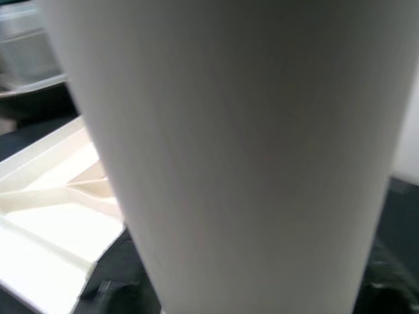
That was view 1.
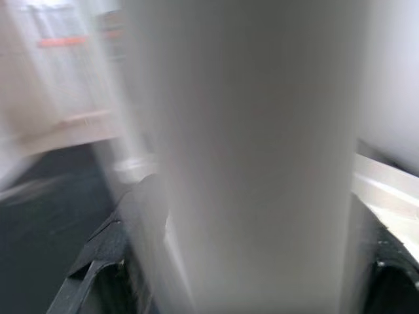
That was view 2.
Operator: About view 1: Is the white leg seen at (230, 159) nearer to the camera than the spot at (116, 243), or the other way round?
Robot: white leg seen at (230, 159)
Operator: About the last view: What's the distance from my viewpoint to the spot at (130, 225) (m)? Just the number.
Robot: 0.072
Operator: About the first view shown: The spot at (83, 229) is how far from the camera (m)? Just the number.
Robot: 0.316
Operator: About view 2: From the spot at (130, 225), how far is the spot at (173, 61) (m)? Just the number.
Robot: 0.046
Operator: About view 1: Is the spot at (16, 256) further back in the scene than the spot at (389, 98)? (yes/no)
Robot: yes
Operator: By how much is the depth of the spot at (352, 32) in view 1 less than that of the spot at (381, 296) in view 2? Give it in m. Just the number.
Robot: 0.029
